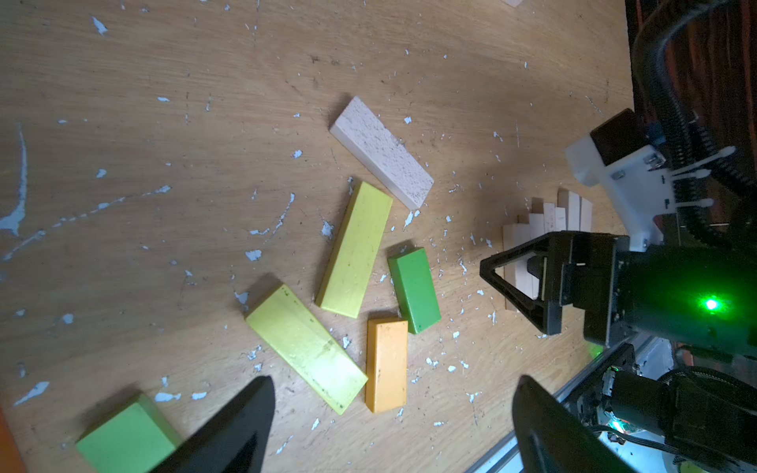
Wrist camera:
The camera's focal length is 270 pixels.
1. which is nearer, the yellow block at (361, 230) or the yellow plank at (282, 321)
the yellow plank
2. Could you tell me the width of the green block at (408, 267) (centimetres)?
3.2 cm
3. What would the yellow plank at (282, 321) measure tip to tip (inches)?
3.5 in
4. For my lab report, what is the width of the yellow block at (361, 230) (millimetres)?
31 mm
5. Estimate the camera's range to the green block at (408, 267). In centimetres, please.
21.2 cm
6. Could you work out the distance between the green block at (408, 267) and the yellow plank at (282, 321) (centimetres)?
9.9 cm
